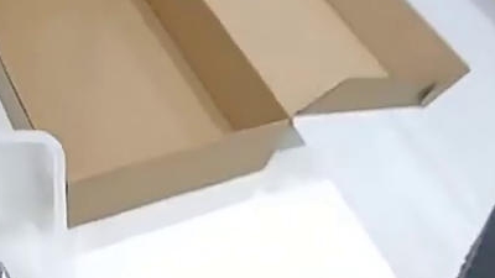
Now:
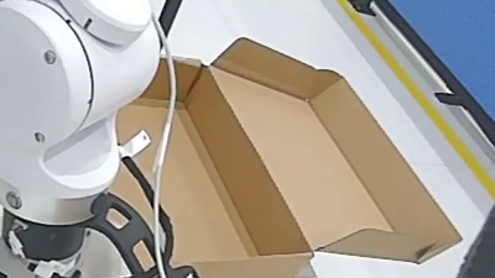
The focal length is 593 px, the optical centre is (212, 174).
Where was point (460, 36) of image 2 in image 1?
out of view
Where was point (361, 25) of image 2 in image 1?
out of view
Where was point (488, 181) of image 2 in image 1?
out of view
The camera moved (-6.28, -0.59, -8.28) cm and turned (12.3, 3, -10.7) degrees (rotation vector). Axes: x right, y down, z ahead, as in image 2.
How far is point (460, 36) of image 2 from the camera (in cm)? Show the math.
In image 1: out of view, so can't triangulate
Depth ≈ 208.4 cm
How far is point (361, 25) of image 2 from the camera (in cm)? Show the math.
In image 1: out of view, so can't triangulate
Depth ≈ 230.1 cm
